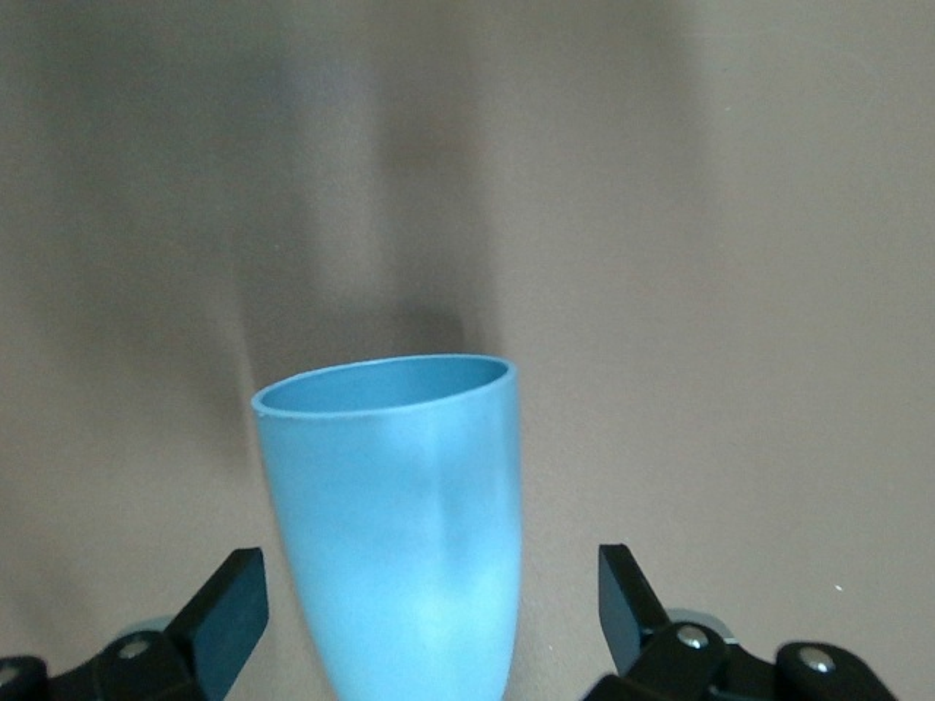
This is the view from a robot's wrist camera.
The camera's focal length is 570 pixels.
- up/down move to align with the light-blue cup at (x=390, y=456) (tool frame): 4 cm up.
- side offset from the gripper to the light-blue cup: 1 cm left.
- distance camera to the light-blue cup: 14 cm.
